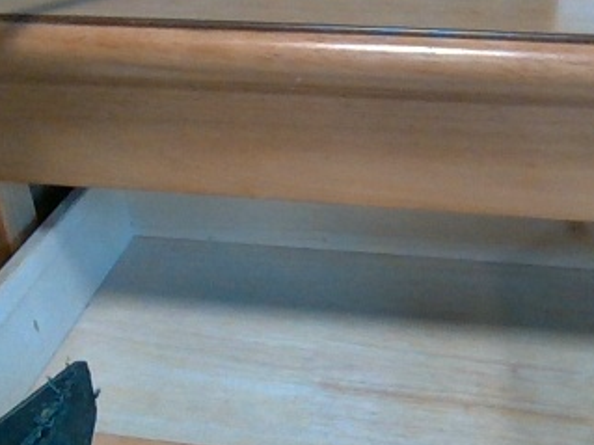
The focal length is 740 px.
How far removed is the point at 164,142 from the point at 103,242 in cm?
15.3

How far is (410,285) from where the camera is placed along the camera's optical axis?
478 millimetres

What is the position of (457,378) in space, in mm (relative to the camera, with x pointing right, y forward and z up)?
(89, 408, -87)

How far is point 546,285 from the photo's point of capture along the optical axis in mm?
473

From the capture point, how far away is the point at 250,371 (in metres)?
0.417

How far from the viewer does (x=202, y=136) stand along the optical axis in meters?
0.346

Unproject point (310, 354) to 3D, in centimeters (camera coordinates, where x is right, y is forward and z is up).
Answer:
(0.8, 42.8, -7.6)

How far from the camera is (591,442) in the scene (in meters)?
0.367

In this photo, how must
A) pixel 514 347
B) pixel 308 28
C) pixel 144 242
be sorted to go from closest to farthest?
1. pixel 308 28
2. pixel 514 347
3. pixel 144 242

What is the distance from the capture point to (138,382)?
1.350 feet

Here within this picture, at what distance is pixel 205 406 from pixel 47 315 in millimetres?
103

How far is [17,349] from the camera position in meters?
0.388

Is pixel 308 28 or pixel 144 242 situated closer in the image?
pixel 308 28

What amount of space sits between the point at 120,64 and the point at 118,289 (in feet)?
0.645

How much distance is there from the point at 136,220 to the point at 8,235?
0.126 metres

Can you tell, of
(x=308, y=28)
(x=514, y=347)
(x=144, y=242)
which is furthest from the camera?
(x=144, y=242)

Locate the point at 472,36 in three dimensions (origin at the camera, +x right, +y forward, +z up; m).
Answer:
(0.071, 0.298, 0.076)

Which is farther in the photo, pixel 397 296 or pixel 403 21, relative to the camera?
pixel 397 296

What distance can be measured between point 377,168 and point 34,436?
26.8 centimetres

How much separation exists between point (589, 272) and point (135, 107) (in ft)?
1.026

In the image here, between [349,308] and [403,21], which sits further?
[349,308]

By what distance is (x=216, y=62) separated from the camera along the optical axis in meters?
0.313

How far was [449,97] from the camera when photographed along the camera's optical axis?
310 millimetres
